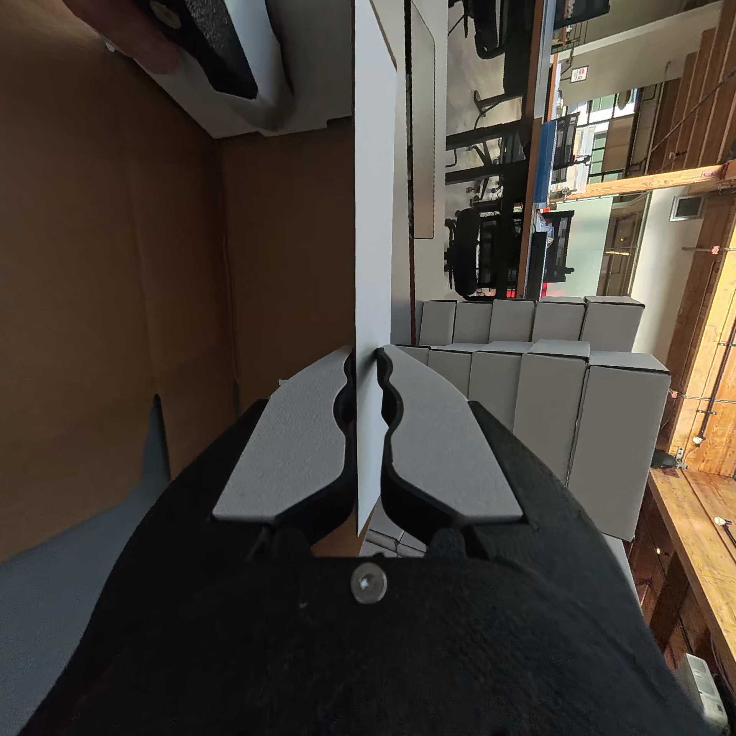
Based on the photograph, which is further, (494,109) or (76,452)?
(494,109)

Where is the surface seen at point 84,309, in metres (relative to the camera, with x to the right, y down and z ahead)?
(-0.119, -0.024, 0.129)

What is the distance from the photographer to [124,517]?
15.1 cm

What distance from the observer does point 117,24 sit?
0.095m

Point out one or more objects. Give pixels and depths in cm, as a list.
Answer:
- long wall (374, 199): 12.2 cm

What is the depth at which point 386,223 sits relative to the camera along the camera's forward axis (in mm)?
138

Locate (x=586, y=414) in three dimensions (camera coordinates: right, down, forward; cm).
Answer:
(19.5, 4.2, 27.6)

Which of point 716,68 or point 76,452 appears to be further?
point 716,68

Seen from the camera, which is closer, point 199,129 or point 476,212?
point 199,129

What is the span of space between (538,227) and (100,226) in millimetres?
2018

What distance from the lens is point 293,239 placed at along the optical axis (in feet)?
0.534

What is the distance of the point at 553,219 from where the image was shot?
200.8 cm

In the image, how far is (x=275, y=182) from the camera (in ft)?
0.525

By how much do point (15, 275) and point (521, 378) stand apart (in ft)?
1.133

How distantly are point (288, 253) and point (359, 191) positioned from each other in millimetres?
71

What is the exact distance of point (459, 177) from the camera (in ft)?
5.787

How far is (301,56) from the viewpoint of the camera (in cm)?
11.6

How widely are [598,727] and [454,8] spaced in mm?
3853
